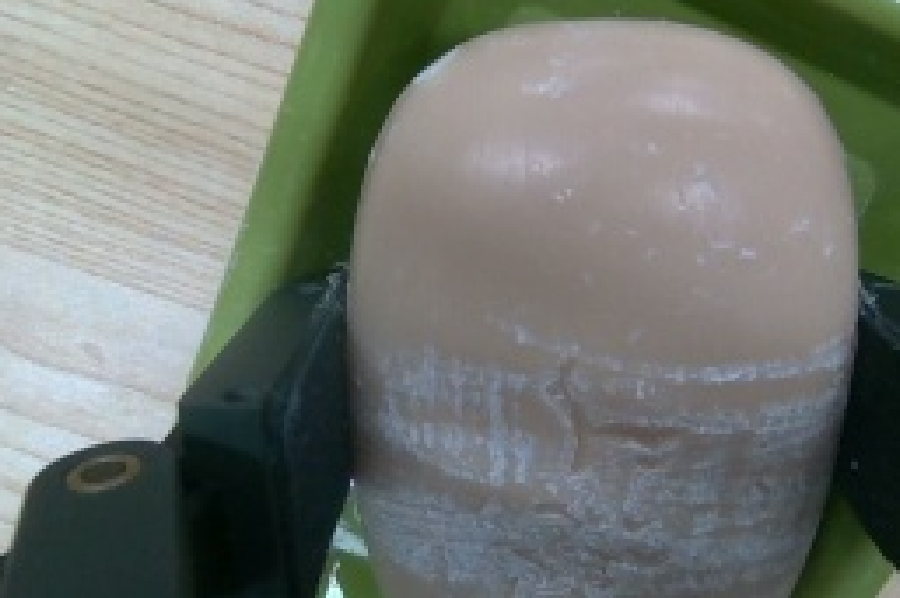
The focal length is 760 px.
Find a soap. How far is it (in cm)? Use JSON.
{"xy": [600, 292], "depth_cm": 7.1}
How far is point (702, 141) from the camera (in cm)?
7.0
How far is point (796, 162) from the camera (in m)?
0.074
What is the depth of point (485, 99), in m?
0.072
